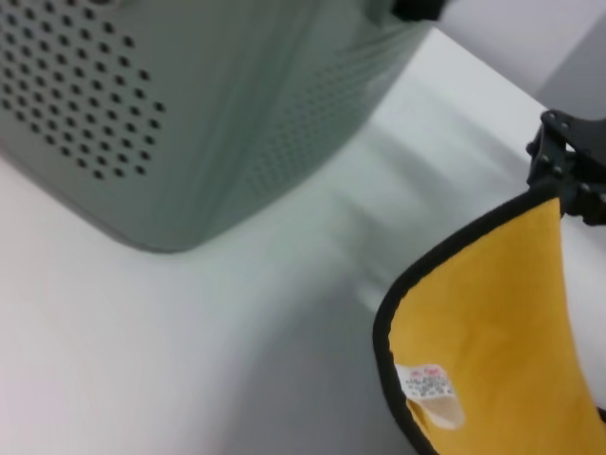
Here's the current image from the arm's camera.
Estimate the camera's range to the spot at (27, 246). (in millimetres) 309 millimetres.
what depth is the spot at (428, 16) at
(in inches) 11.8 inches.
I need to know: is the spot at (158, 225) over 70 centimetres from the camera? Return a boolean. False
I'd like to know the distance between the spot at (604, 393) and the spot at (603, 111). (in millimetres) 479 millimetres.
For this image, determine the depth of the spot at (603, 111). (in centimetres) 79.4 centimetres.
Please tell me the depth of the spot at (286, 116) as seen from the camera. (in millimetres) 291 millimetres.
